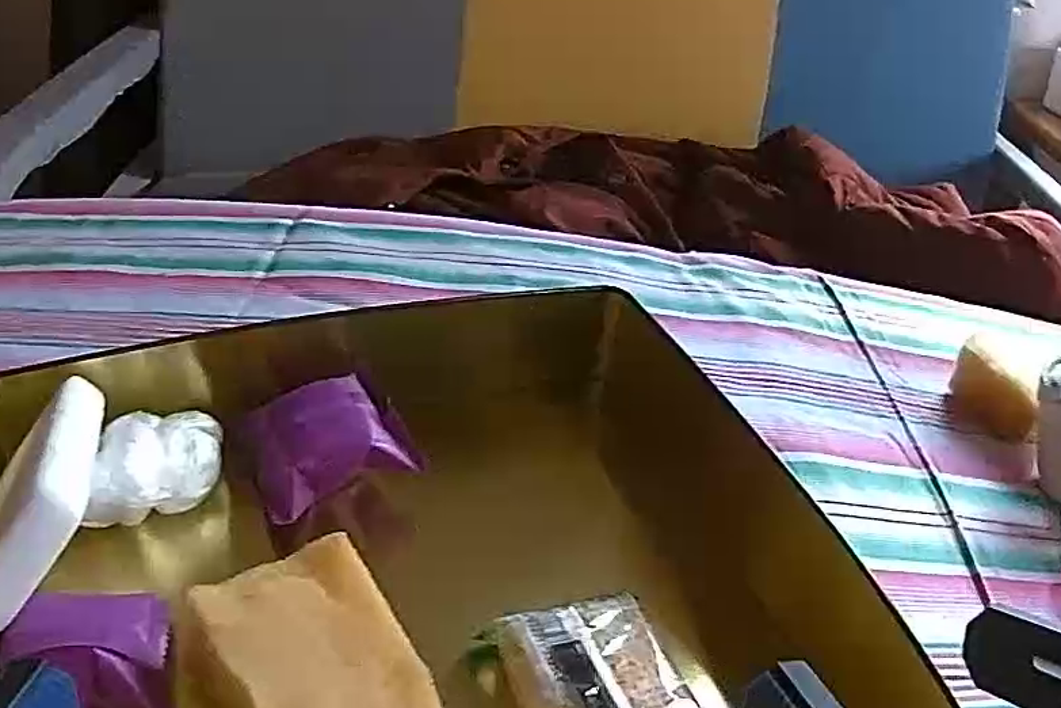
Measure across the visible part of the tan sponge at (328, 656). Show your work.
Actual span ≈ 6.0 cm
Edge pixels: (212, 701), (403, 628)
Apparent span = √((403 - 212)² + (701 - 628)²) = 204 px
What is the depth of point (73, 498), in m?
0.232
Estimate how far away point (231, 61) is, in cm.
94.2
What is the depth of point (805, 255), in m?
0.726
